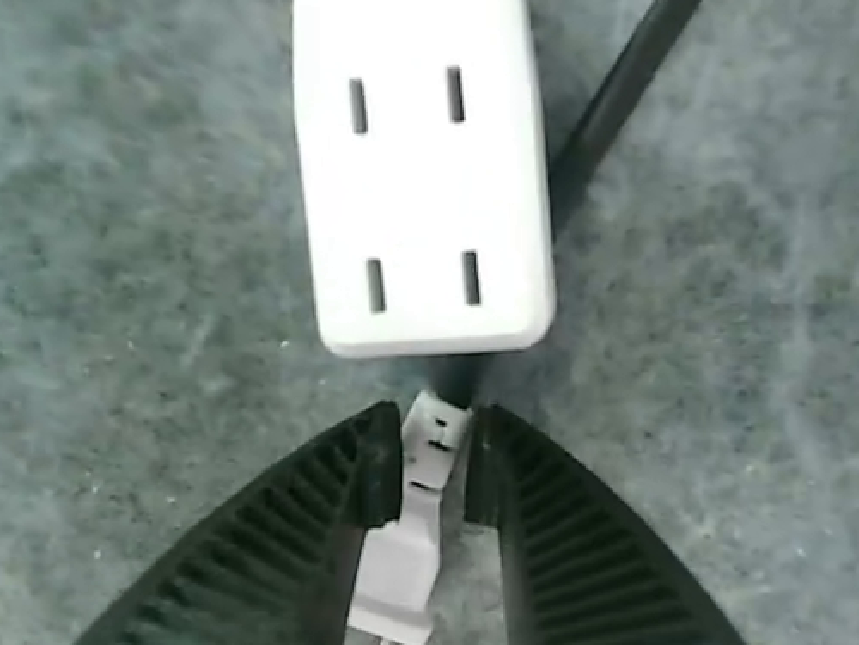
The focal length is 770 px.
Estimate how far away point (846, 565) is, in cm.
12.7
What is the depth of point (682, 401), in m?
0.122
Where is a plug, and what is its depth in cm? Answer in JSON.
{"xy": [397, 554], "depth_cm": 12.6}
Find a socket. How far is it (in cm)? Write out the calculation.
Location: (423, 150)
Edges: (297, 136), (542, 118)
Apparent size = √((542 − 297)² + (136 − 118)²) = 246 px
True size ≈ 3.1 cm
Depth = focal length × true size ÷ apparent size = 770 × 3.1 ÷ 246 = 9.7 cm
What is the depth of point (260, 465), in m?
0.133
